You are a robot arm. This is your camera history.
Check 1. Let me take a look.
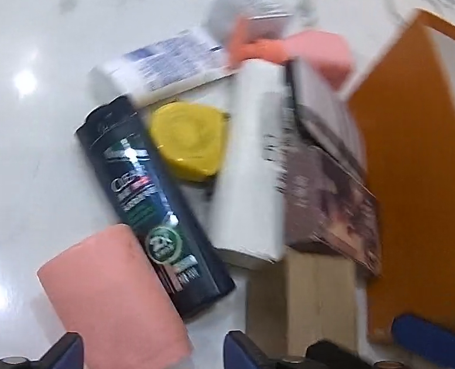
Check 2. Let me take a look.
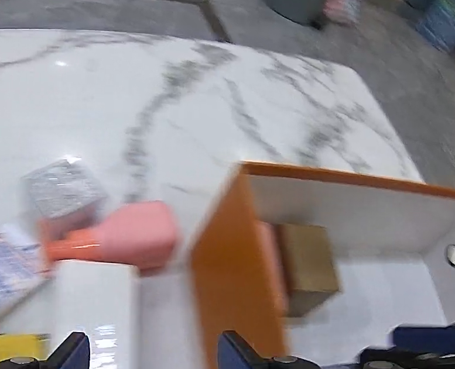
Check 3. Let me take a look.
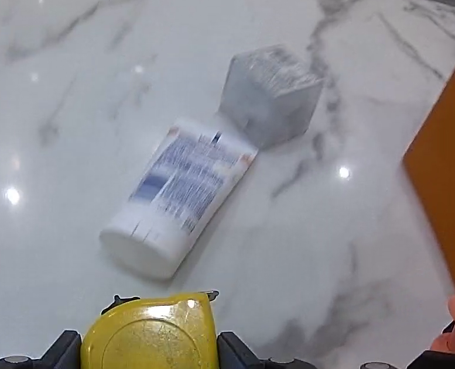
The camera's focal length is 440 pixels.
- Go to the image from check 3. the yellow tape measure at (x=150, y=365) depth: 12.8 centimeters
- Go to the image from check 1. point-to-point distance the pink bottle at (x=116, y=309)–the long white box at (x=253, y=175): 12.5 centimeters
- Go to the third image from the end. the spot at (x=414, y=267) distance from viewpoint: 25.1 centimeters
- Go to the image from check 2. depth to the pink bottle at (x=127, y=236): 30.2 centimeters
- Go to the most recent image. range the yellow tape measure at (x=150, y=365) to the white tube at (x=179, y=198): 10.6 centimeters
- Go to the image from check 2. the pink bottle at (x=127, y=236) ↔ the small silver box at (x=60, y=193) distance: 5.8 centimeters
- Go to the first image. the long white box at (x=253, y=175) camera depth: 27.1 centimeters
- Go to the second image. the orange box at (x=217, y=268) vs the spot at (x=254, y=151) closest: the orange box at (x=217, y=268)
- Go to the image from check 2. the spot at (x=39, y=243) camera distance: 31.0 centimeters
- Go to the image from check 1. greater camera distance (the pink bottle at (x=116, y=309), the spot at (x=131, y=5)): the spot at (x=131, y=5)
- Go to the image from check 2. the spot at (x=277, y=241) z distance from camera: 33.0 centimeters
